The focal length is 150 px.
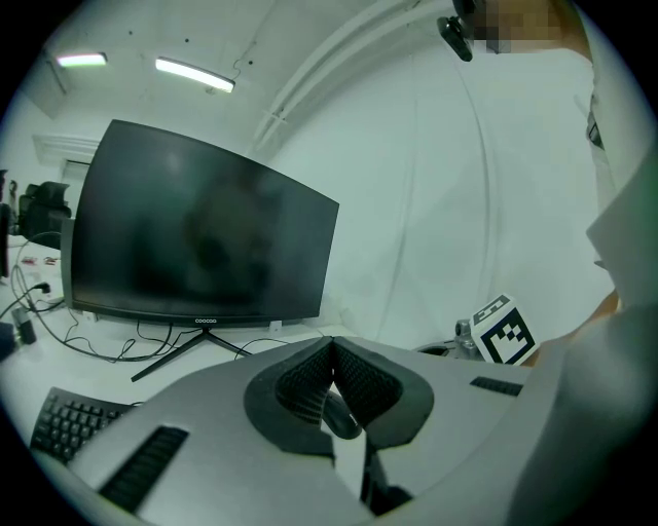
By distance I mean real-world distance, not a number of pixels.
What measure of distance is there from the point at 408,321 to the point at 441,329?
0.115m

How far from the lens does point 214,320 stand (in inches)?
10.78

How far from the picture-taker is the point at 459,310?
38.2 cm

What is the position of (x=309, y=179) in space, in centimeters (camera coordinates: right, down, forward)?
(-18.1, -72.2, 123.4)

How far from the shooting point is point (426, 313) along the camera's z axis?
1.495 feet

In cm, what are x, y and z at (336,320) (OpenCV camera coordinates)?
(2.5, 25.6, 66.9)

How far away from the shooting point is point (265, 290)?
13.75 inches

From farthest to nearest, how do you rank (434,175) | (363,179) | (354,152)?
(354,152)
(363,179)
(434,175)

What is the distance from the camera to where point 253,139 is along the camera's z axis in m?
2.133

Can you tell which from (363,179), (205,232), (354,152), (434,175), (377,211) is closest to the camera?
(205,232)

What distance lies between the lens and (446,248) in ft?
1.445

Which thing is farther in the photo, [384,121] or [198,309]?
[384,121]

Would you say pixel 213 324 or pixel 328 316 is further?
pixel 328 316

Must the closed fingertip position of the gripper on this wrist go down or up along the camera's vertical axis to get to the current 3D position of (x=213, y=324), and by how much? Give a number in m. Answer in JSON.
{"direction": "down", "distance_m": 0.077}

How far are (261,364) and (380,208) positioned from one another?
71.8 centimetres

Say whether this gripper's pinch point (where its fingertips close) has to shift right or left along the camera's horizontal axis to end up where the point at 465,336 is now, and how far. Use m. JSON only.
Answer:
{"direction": "right", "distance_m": 0.169}

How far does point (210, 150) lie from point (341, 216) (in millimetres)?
698

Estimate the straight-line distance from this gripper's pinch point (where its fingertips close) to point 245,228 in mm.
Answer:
295

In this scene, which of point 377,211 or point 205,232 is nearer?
point 205,232

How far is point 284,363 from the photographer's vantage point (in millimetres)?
64

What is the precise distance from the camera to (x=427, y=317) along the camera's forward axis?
1.477 ft

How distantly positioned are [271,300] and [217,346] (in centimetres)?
20.0

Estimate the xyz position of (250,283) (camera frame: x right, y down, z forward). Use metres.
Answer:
(-0.180, 0.045, 0.322)

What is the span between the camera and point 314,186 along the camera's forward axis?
3.789ft

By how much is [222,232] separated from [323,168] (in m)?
1.081

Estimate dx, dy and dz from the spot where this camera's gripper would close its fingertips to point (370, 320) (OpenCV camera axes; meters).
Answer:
(0.155, 0.182, 0.498)

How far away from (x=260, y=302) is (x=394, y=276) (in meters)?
0.468
